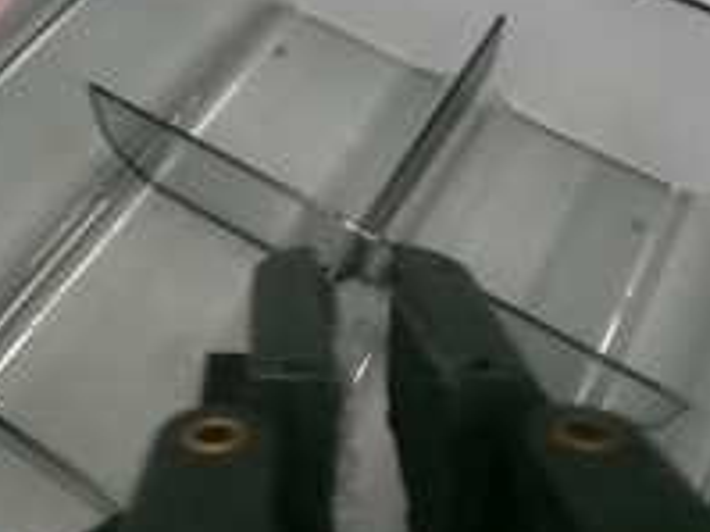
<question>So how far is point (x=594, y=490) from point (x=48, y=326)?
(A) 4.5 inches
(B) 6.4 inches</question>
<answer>(A) 4.5 inches</answer>
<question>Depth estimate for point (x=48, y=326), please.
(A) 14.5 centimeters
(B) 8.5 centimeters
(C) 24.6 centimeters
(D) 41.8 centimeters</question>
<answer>(A) 14.5 centimeters</answer>
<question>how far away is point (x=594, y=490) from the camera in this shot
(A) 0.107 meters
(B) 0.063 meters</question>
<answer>(B) 0.063 meters</answer>
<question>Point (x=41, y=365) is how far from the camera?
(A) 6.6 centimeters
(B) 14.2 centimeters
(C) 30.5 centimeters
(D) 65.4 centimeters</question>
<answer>(B) 14.2 centimeters</answer>
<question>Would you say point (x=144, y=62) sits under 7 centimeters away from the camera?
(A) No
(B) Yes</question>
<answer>(A) No</answer>
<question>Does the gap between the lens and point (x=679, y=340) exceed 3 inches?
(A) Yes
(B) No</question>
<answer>(A) Yes</answer>
